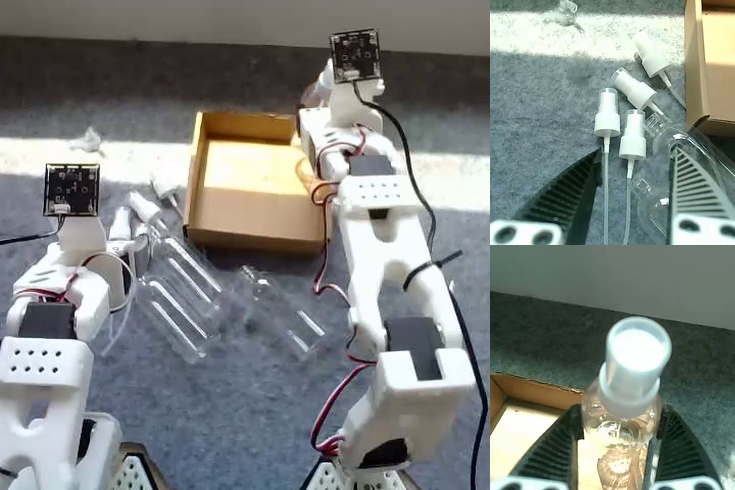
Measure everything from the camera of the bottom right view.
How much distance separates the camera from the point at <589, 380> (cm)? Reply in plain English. The depth of the point at <589, 380> is 25.6 centimeters.
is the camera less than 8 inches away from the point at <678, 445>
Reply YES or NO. YES
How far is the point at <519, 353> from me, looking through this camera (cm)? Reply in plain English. Looking through the camera, the point at <519, 353> is about 27.6 centimeters away.
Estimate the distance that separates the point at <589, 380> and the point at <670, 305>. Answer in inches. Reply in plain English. A string stretched from the point at <589, 380> to the point at <670, 305> would measure 5.6 inches.
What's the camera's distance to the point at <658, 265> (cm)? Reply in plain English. The point at <658, 265> has a depth from the camera of 25.2 centimeters.
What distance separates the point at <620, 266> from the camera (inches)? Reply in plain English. In this image, the depth of the point at <620, 266> is roughly 10.4 inches.
